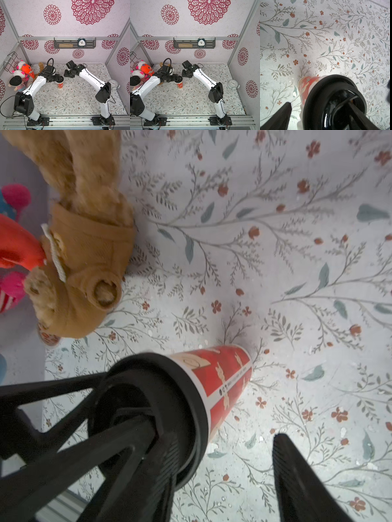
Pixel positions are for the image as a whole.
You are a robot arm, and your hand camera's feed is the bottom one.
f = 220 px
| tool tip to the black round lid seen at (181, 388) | 5.1 cm |
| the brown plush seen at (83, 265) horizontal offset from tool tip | 19.9 cm to the left |
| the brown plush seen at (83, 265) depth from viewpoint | 30.6 cm |
